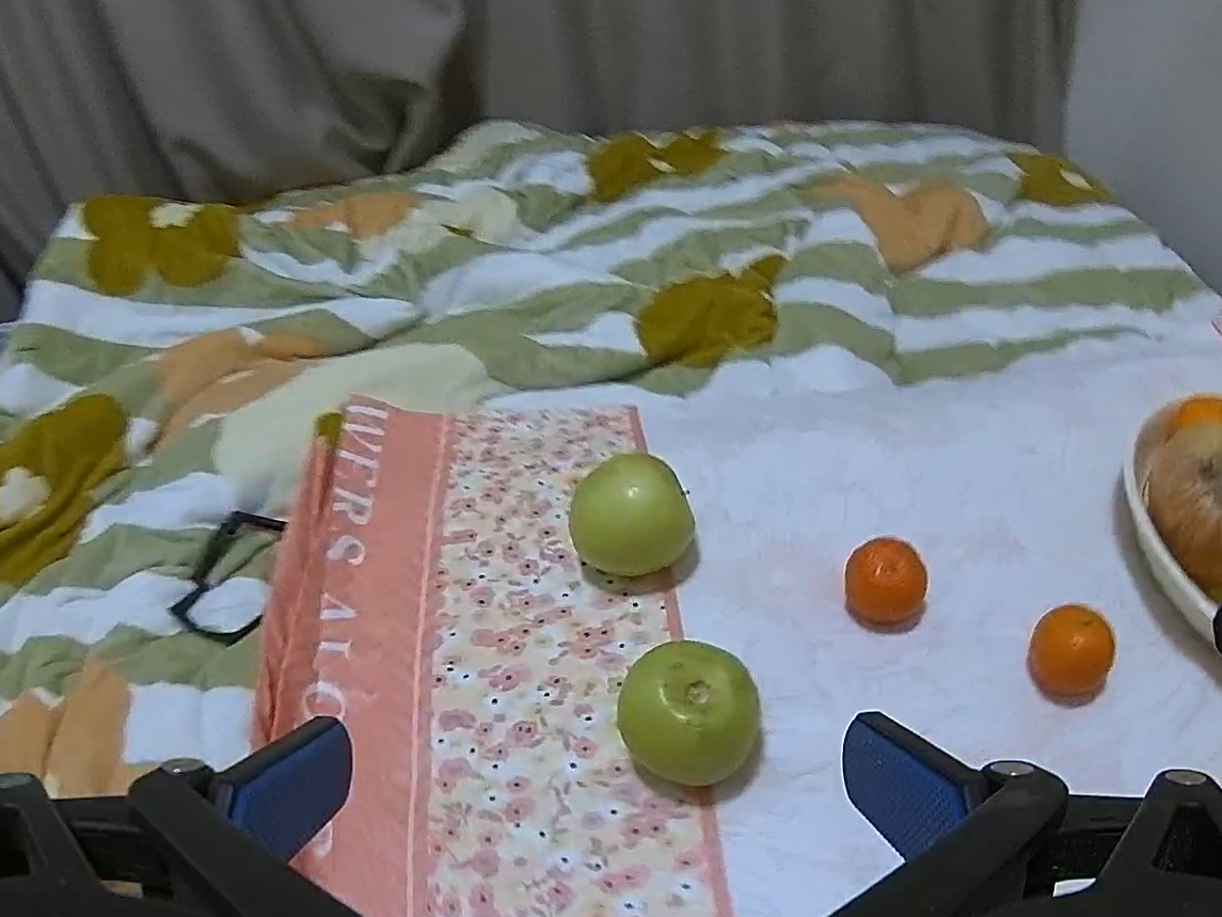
What's the range from the camera to the green apple at (686,701)? Relative to the camera, the green apple at (686,701) sits at a depth of 272 mm.
What does the green apple at (686,701) measure across? The width across the green apple at (686,701) works out to 53 mm.
Judging from the image, how far is the white bowl at (1190,600) from the green apple at (686,701)? The actual distance between the white bowl at (1190,600) and the green apple at (686,701) is close to 228 mm.
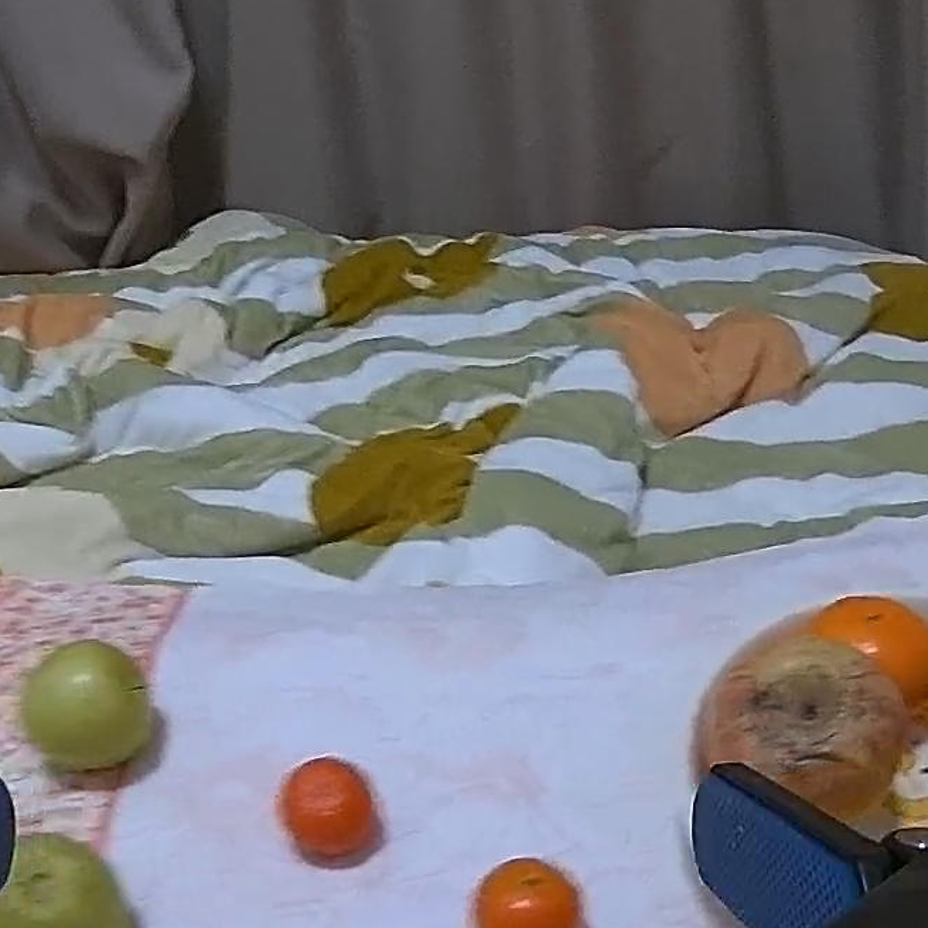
What's the range from the camera to the striped quilt at (273,402)? Relative to the camera, the striped quilt at (273,402) sits at a depth of 1082 mm.
What does the large orange at (328,811) measure across? The width across the large orange at (328,811) works out to 34 mm.
Judging from the image, how far is the large orange at (328,811) from the striped quilt at (273,402)? The actual distance between the large orange at (328,811) and the striped quilt at (273,402) is close to 750 mm.
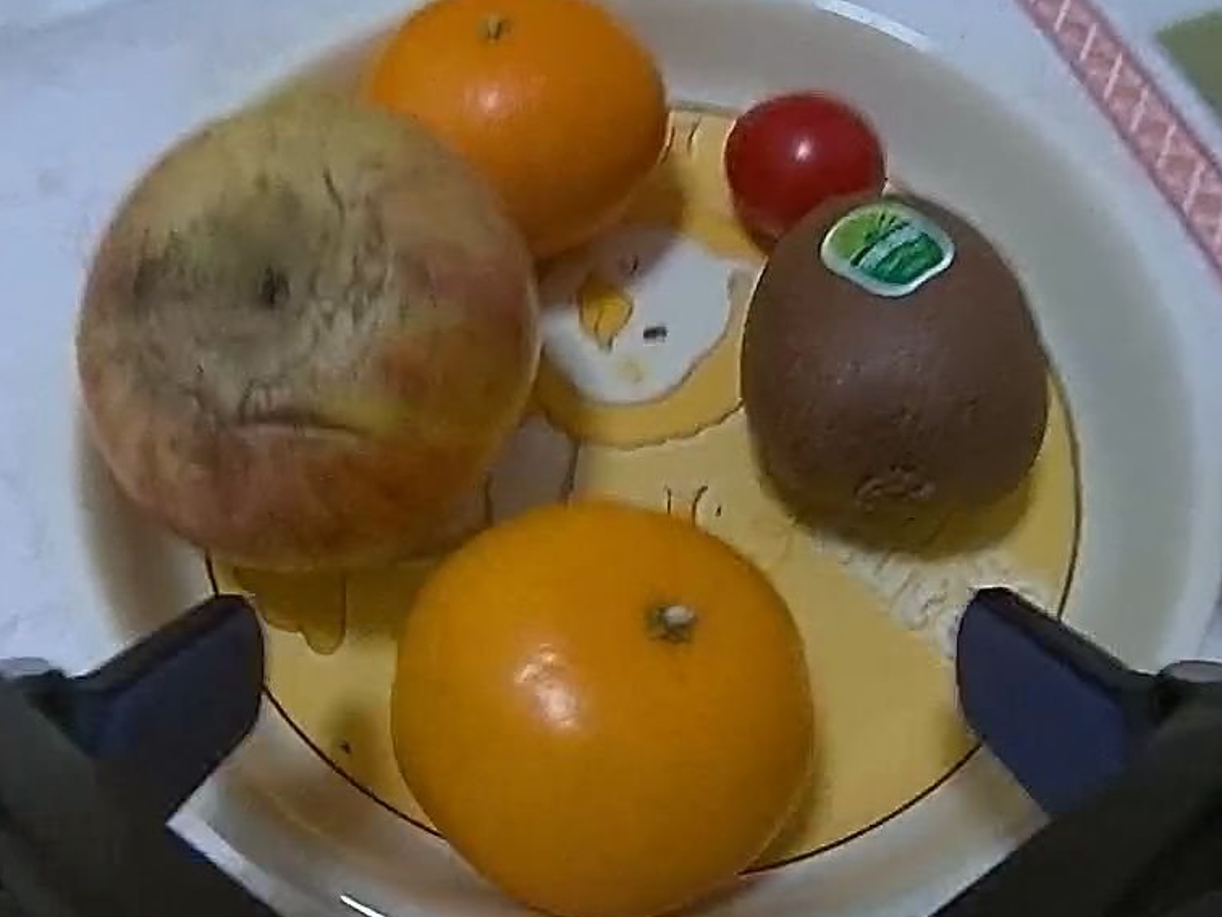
What's the range from the camera to the kiwi at (888,350)? Relative to the camera, the kiwi at (888,350) sits at a depth of 187 mm.
What does the kiwi at (888,350) measure across? The width across the kiwi at (888,350) works out to 51 mm.
Judging from the image, how far is the kiwi at (888,350) from the plate at (1120,532)? The actual distance between the kiwi at (888,350) and the plate at (1120,532) is close to 58 mm.
